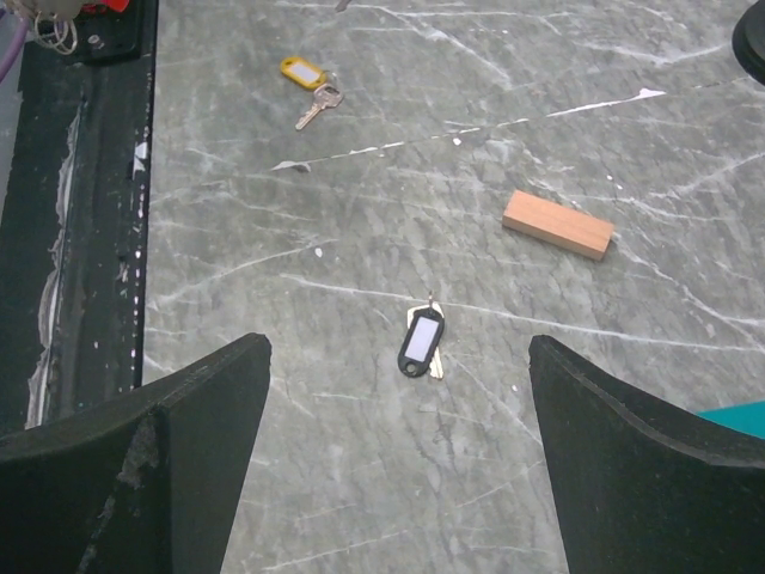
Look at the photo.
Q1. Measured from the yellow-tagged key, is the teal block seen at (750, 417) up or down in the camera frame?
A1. down

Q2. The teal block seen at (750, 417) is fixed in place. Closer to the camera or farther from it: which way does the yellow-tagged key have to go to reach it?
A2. closer

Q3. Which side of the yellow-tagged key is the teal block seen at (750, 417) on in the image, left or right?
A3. right

